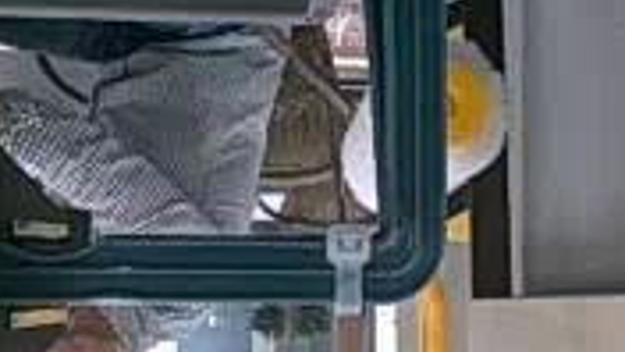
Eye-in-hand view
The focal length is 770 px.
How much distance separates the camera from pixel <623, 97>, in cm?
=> The depth of pixel <623, 97> is 35.7 centimeters.
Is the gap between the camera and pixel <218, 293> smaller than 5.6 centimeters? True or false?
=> False
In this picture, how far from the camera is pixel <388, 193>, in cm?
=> Pixel <388, 193> has a depth from the camera of 12.3 centimeters.
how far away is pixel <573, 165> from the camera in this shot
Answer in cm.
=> The distance between the lens and pixel <573, 165> is 40.4 centimeters.
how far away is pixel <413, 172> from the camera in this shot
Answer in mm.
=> The depth of pixel <413, 172> is 122 millimeters.
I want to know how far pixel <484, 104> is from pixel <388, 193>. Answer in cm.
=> The Euclidean distance from pixel <484, 104> to pixel <388, 193> measures 11.3 centimeters.
